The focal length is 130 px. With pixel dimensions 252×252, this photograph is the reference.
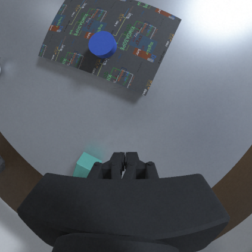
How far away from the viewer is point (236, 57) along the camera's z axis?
0.557ft

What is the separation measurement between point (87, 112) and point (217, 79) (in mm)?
261

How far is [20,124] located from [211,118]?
45.5 centimetres

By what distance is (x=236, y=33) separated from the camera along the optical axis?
150 mm

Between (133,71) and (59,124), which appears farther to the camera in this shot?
(59,124)

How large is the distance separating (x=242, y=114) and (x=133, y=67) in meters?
0.27

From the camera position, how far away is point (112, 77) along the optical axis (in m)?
0.20

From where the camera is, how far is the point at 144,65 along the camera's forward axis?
0.19m

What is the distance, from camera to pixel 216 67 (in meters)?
0.18

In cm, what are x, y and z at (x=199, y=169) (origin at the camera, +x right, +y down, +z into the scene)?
(17.3, 10.6, 26.0)

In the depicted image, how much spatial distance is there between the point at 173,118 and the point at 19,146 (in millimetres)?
412

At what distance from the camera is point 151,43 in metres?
0.17

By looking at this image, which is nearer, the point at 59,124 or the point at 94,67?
the point at 94,67

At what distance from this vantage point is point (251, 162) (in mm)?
1165

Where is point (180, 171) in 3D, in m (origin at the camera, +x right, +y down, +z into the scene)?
(0.124, 0.105, 0.264)

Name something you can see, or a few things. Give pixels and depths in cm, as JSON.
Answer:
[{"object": "book", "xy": [129, 30], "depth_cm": 16.8}, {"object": "cube", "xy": [84, 165], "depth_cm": 22.8}, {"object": "cylinder", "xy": [102, 45], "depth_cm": 15.8}]

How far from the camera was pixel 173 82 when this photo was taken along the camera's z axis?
20.5 cm
